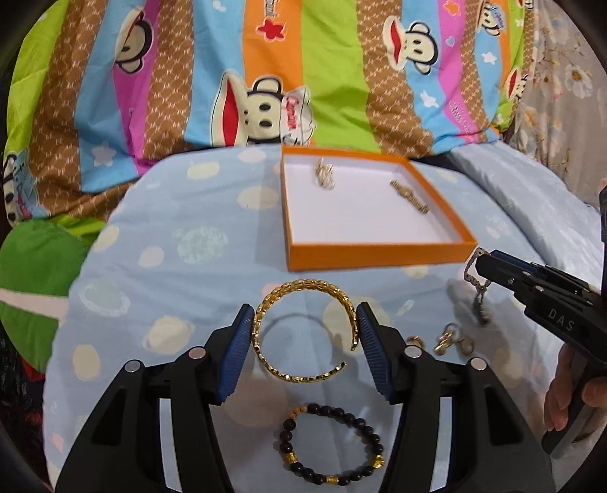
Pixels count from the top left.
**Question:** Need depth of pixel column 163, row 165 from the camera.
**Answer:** 12.7 in

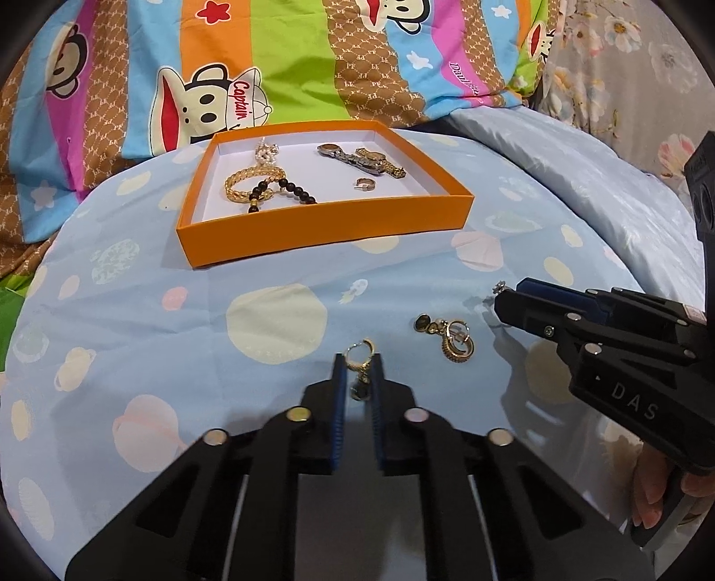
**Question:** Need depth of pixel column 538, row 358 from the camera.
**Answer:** 5.3 in

